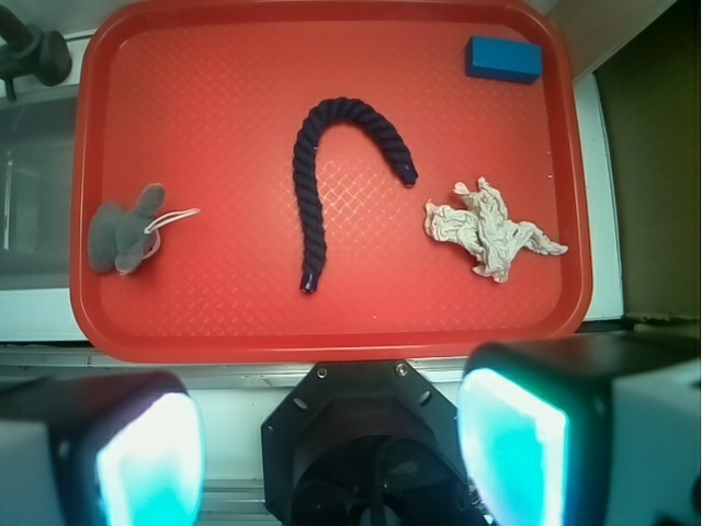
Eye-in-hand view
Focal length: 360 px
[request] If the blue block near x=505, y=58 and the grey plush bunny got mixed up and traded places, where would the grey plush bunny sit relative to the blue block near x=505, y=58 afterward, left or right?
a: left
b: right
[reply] b
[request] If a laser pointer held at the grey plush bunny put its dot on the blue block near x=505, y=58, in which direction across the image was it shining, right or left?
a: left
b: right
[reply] b
